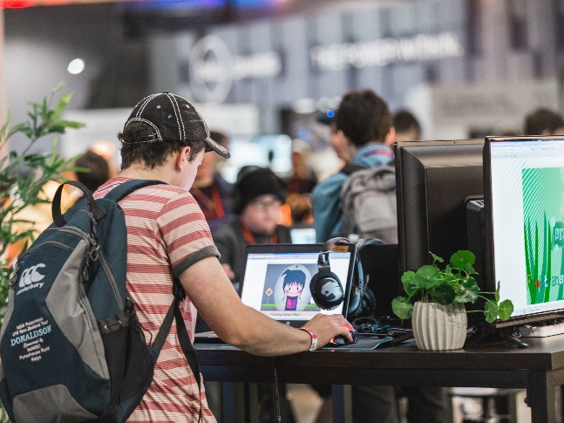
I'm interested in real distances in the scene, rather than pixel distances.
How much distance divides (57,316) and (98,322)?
0.27 feet

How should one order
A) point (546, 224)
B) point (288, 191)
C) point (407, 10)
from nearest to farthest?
point (546, 224), point (288, 191), point (407, 10)

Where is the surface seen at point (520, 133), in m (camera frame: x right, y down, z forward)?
(1.77, -0.58, 12.41)

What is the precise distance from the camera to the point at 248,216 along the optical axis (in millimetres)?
7914

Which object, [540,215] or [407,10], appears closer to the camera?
[540,215]

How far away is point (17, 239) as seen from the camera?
5.58 meters

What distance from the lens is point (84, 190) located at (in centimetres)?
361

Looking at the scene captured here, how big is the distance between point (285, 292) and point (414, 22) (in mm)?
17923

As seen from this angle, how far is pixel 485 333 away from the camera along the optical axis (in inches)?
161

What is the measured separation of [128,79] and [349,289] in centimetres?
2346

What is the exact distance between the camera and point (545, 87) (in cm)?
1985

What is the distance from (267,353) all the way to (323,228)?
282 centimetres

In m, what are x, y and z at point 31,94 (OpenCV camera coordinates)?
(-4.11, -1.92, 27.47)

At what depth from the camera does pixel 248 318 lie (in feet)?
12.0

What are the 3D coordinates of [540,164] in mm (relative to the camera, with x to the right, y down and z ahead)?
(635, -116, 4118)

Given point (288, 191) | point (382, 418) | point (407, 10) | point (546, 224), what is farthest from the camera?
point (407, 10)

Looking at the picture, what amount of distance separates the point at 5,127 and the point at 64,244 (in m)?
2.24

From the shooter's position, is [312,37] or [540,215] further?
[312,37]

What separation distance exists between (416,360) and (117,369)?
749 mm

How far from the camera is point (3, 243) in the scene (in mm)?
5747

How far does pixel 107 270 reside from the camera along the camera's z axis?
3.50 metres

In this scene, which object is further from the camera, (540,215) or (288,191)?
(288,191)

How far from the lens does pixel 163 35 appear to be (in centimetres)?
2719
